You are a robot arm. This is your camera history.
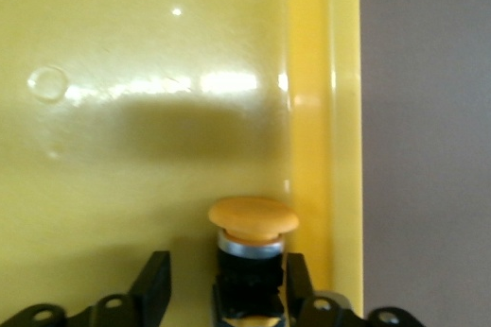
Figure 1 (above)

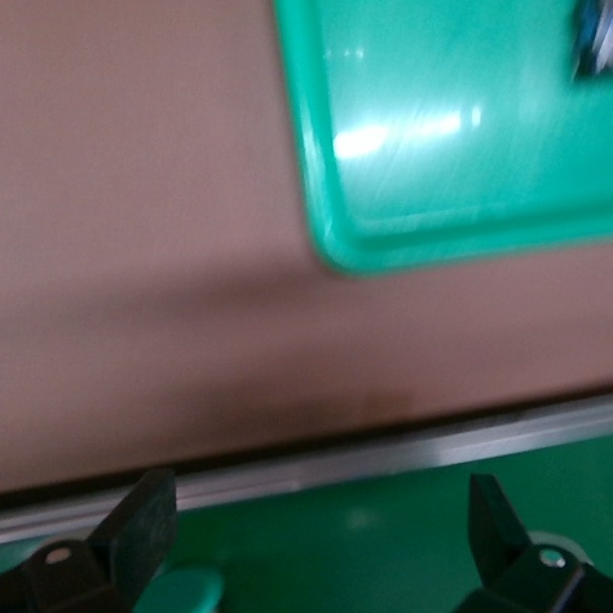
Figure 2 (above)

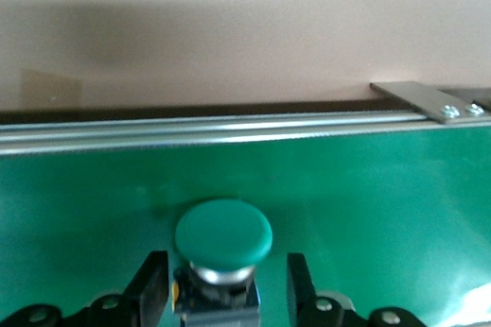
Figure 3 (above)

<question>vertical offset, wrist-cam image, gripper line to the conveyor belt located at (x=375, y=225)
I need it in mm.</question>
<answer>Up 13 millimetres.</answer>
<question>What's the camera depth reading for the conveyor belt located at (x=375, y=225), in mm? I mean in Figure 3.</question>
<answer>189 millimetres.</answer>
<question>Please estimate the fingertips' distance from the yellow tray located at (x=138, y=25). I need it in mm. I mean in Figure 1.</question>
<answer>118 millimetres.</answer>
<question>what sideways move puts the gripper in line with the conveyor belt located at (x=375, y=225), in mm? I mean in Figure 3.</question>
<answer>Right 74 millimetres.</answer>
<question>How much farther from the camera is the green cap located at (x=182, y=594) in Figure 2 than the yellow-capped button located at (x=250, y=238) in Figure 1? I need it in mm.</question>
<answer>83 millimetres.</answer>
